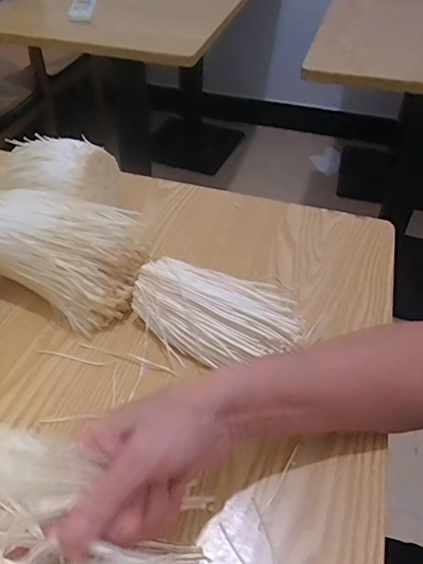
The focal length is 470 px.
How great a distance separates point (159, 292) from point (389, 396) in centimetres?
20.0

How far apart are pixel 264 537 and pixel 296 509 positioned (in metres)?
0.029

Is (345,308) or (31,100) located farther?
(31,100)

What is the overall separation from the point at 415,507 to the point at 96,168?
3.058 feet

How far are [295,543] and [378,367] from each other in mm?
127

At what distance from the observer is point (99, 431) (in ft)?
0.874

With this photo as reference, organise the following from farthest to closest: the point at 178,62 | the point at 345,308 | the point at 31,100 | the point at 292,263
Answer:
the point at 31,100
the point at 178,62
the point at 292,263
the point at 345,308

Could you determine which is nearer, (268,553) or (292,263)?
(268,553)

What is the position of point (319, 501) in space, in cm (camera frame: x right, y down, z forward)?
(7.5, 15.2, 33.1)

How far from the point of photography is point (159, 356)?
410 mm

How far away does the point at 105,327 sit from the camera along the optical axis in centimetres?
43.5

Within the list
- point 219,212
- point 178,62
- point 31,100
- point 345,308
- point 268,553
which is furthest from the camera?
point 31,100

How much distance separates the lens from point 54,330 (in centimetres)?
43.0

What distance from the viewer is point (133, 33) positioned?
133.2cm

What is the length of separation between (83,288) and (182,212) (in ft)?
0.619

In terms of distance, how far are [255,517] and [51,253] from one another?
0.264 metres

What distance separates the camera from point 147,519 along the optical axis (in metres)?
0.266

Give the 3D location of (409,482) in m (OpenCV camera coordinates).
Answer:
(0.409, 0.413, 0.995)

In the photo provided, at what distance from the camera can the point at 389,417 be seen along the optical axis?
34.5 cm

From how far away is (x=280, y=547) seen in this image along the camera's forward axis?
310 mm

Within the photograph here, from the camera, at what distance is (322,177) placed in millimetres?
2092

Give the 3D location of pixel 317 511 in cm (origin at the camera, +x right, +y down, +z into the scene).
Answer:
(7.2, 15.6, 32.6)

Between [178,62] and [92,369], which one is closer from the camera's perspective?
[92,369]
